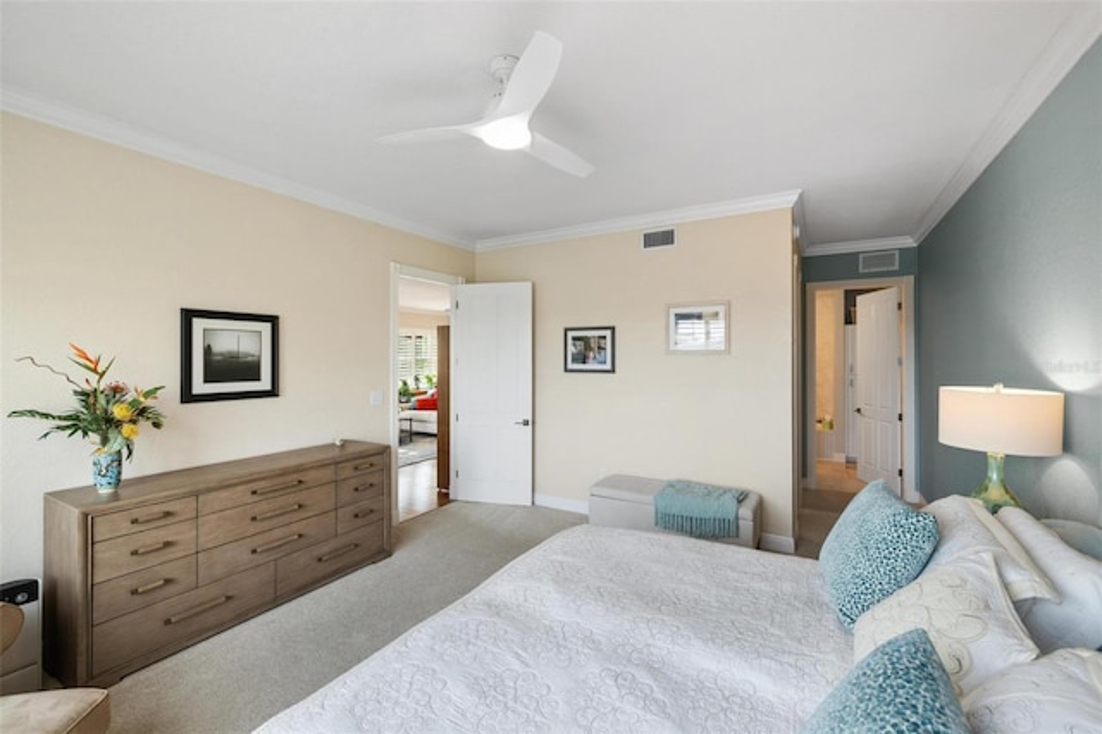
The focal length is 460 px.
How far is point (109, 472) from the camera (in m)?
2.166
